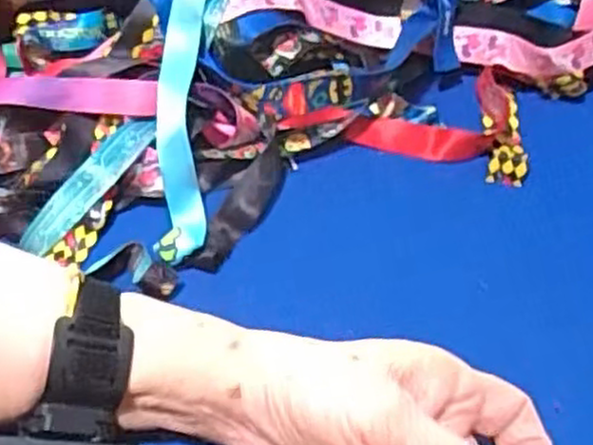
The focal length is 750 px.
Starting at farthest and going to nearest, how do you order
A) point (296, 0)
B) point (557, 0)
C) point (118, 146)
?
point (557, 0)
point (296, 0)
point (118, 146)

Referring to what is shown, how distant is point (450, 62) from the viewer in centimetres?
49.9

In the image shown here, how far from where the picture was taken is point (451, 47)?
0.50 meters

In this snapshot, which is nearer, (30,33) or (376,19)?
(30,33)

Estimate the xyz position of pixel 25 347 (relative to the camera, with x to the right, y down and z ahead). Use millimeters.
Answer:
(-124, 57, 325)

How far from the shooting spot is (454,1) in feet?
1.67

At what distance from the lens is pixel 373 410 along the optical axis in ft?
0.99

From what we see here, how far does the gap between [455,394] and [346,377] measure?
0.05 metres

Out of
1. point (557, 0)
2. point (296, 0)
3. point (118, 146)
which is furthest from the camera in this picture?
point (557, 0)

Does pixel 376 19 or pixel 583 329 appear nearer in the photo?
pixel 583 329

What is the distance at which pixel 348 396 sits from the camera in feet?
1.00

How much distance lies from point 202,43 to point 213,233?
0.385 ft

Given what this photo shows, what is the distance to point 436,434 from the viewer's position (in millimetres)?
305

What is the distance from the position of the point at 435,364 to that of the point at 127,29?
27.1cm

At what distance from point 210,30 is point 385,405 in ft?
0.85

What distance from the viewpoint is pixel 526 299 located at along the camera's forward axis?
44.9 cm

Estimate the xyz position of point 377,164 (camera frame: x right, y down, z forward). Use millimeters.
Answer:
(47, -35, 475)

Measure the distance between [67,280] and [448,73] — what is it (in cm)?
29.1

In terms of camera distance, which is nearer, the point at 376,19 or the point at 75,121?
the point at 75,121

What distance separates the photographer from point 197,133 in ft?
1.42

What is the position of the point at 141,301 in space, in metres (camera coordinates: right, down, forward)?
(-0.073, 0.037, 0.344)

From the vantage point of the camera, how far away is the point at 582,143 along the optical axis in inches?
19.85

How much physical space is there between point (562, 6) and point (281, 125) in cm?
20.2
